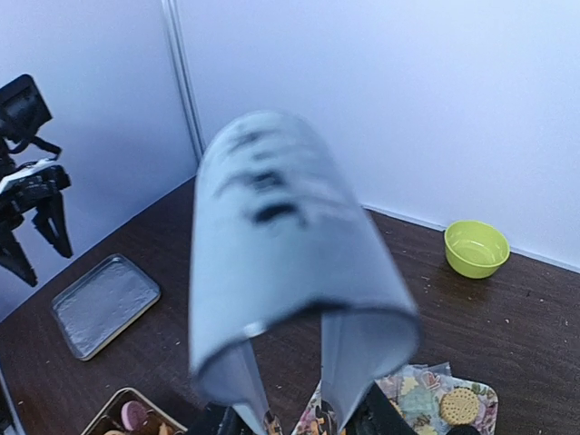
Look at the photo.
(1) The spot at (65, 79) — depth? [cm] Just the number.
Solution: 48.4
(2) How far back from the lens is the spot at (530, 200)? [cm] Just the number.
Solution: 42.1
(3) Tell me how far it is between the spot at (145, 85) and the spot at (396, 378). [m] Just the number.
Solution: 0.782
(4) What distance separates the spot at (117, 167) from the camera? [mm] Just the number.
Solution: 660
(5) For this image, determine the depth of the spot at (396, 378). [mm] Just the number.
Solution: 307
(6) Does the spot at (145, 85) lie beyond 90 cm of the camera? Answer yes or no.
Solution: No
